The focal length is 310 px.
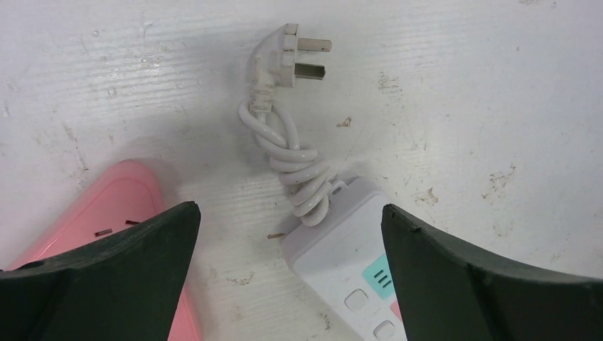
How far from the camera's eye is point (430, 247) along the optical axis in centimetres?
9.2

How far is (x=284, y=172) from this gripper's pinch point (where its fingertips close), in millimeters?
44

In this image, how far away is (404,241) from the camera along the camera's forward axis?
116 mm

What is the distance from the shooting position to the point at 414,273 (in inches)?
4.15

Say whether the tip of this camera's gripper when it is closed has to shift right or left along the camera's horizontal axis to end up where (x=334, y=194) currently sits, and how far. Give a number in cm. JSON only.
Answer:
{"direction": "right", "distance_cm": 3.0}

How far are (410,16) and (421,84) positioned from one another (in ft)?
0.146

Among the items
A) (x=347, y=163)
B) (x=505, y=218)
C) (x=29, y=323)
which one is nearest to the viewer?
(x=29, y=323)

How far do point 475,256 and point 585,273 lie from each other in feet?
1.201

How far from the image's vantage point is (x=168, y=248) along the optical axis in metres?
0.116

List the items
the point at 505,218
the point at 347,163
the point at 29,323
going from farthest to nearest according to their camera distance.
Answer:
the point at 505,218
the point at 347,163
the point at 29,323

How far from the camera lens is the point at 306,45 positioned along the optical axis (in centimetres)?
17.9

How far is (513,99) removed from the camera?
0.238 m

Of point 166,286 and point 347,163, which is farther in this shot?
point 347,163

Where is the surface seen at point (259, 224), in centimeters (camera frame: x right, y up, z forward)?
(-2.8, -3.4, 21.4)

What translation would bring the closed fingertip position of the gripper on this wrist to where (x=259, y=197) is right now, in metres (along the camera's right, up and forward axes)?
(-0.022, 0.001, 0.059)

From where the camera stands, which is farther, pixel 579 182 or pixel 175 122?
pixel 579 182

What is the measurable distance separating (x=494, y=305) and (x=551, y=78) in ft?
0.856

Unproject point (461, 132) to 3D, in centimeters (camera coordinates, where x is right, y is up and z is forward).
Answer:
(12.4, 3.2, 23.4)

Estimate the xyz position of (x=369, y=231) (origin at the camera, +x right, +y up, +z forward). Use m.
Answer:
(0.046, -0.037, 0.202)

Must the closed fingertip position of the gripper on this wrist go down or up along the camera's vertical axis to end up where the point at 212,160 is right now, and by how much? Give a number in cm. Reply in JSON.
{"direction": "up", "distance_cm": 2.5}

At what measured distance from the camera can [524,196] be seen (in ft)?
0.891

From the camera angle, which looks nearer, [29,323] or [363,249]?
[29,323]

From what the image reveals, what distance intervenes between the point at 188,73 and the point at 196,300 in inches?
6.08

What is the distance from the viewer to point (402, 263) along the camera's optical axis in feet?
0.385

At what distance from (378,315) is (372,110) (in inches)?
5.93

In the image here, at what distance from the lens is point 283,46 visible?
0.168 m

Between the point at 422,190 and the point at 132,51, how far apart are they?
0.217 meters
